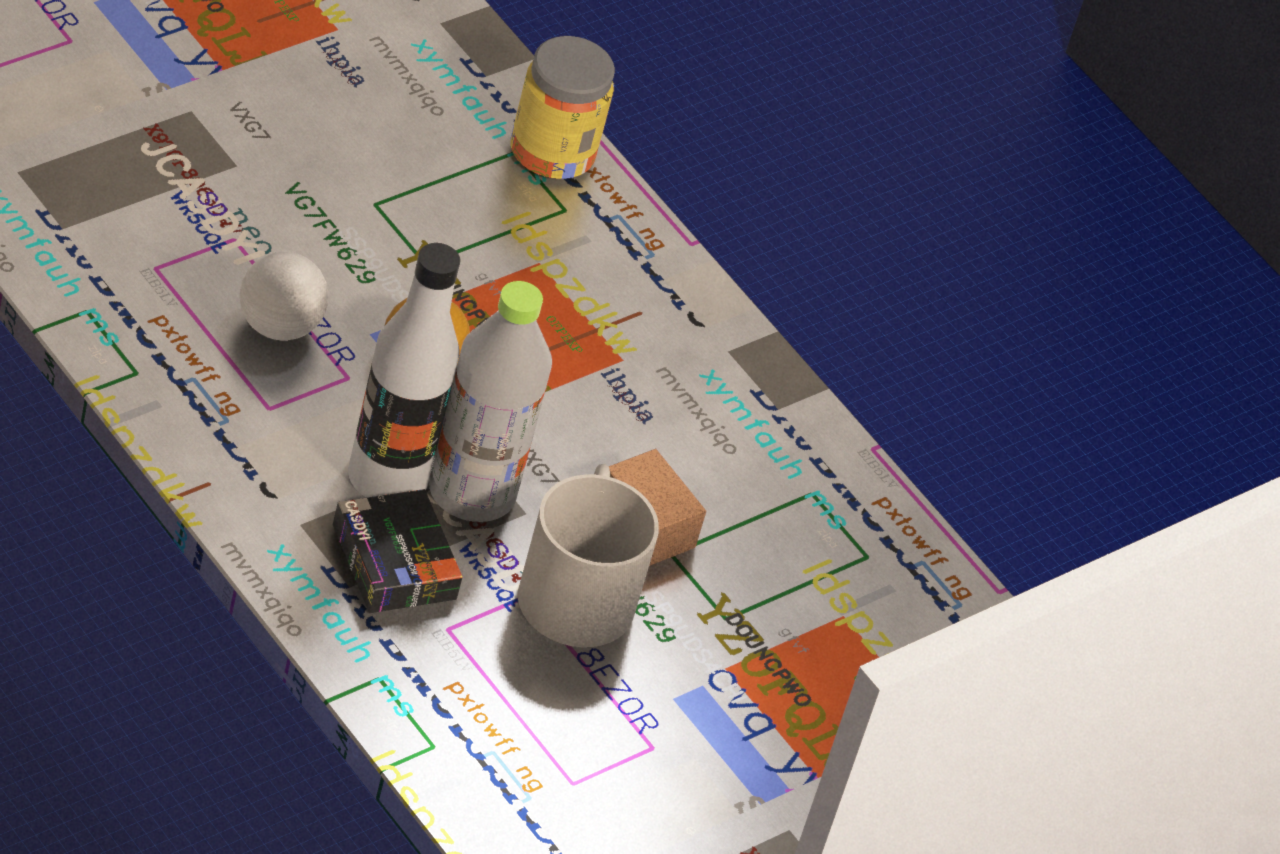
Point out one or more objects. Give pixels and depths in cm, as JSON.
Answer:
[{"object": "mug", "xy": [588, 559], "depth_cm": 385.7}, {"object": "ball", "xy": [284, 296], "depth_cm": 390.3}]

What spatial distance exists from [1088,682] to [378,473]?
73.5 cm

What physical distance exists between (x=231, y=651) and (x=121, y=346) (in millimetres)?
1069

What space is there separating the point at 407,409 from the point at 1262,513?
2.487 feet

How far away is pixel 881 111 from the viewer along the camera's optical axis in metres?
5.623

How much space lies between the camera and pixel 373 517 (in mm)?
3813

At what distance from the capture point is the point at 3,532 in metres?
4.994

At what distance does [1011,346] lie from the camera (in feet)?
17.788

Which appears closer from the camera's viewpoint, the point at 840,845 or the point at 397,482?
the point at 840,845

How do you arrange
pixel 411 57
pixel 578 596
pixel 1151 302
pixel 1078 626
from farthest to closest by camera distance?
pixel 1151 302, pixel 411 57, pixel 578 596, pixel 1078 626

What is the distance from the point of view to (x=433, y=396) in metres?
3.781

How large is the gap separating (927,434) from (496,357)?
5.281 feet

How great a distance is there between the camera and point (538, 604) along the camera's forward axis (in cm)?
379.1

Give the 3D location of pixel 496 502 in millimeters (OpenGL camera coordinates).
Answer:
(-105, -55, -3855)

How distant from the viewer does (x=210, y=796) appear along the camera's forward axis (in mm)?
4830

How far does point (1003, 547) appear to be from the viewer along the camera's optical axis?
5230 mm

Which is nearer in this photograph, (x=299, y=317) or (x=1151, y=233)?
(x=299, y=317)

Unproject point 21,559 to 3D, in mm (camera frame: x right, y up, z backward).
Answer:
(-583, -125, -4976)
